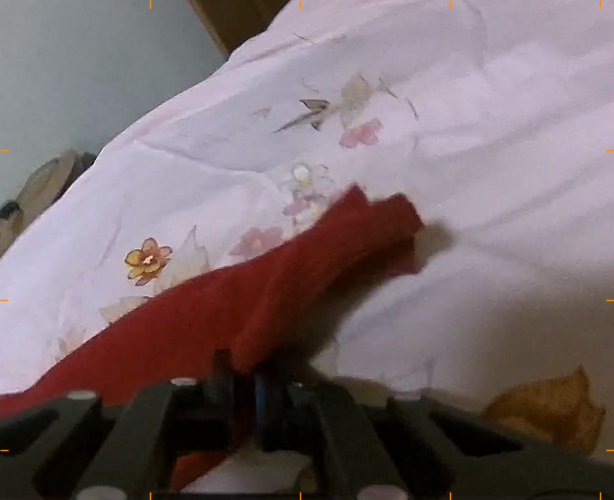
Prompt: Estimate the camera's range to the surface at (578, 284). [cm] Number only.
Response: 12.5

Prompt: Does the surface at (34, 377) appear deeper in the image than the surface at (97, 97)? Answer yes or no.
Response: No

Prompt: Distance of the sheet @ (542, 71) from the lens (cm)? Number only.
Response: 19.5

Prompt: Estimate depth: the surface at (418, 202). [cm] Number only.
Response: 18.1

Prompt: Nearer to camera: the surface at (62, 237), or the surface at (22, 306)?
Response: surface at (22, 306)

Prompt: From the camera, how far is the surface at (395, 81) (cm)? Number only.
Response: 25.3

